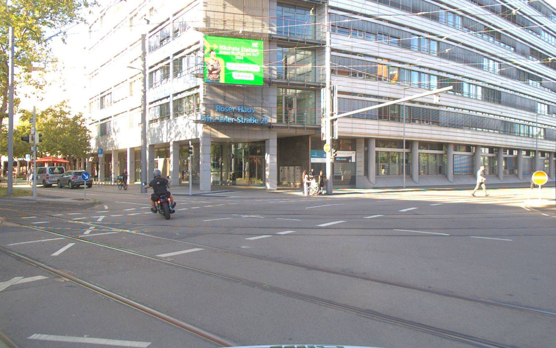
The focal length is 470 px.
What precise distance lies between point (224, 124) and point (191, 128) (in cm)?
332

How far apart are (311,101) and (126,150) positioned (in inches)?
1040

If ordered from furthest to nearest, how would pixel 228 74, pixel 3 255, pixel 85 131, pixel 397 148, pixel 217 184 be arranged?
pixel 85 131 > pixel 397 148 > pixel 217 184 > pixel 228 74 > pixel 3 255

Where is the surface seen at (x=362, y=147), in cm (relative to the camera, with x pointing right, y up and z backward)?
(712, 203, -4171)

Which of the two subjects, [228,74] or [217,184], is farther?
[217,184]

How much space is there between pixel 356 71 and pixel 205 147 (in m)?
14.2

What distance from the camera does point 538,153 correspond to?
212ft

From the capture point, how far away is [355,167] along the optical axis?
42202 millimetres

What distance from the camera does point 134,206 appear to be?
19.3 m

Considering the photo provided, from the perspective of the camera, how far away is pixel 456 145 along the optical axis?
50.9m

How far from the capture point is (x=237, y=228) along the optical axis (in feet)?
39.7

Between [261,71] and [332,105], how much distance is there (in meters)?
5.93

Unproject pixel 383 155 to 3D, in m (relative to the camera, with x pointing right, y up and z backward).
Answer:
(9.42, 1.42, -43.75)

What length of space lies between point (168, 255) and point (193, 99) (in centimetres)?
3010

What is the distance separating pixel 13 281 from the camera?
6218 millimetres

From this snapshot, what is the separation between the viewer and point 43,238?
31.1ft

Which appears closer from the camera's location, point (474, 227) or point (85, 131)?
point (474, 227)

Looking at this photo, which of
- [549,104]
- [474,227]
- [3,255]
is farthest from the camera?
[549,104]

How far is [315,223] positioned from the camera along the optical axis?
13.2 meters

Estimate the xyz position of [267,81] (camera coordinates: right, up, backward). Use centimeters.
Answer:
(-121, 674, -3678)

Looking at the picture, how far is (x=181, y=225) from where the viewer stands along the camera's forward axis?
1284 cm

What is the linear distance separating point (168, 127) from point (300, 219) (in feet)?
96.2

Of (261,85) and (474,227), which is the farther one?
(261,85)
